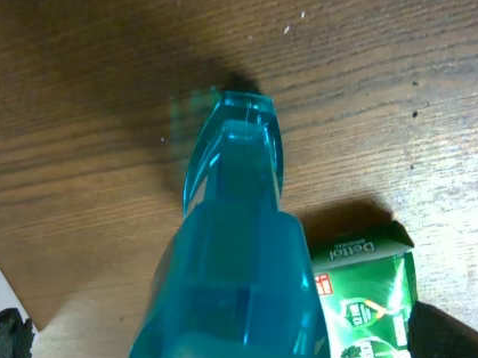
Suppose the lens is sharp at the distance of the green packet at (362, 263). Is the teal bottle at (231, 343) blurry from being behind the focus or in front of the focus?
in front of the focus
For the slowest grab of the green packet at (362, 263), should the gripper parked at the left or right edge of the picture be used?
left
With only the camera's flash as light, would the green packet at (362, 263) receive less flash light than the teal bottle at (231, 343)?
yes
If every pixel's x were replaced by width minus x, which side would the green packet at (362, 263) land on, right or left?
left
